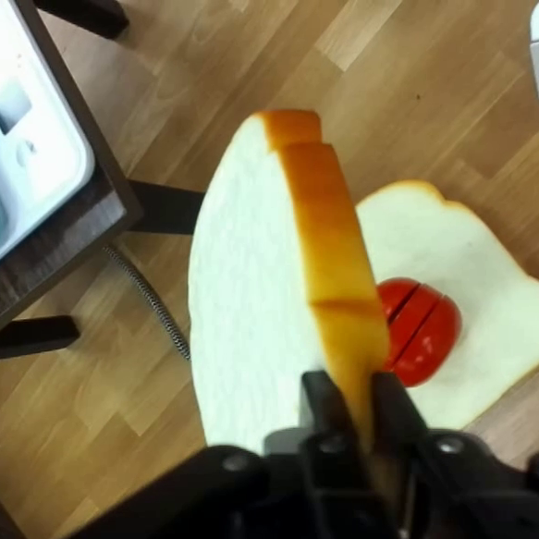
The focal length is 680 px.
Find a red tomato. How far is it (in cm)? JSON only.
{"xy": [421, 311], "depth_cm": 34.2}
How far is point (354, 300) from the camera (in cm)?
16.4
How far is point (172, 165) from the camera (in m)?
0.472
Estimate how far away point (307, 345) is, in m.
0.164
